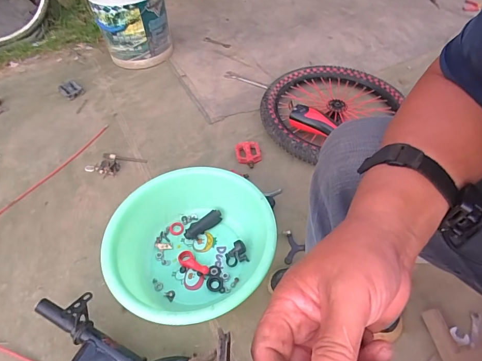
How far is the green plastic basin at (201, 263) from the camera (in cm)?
74.6
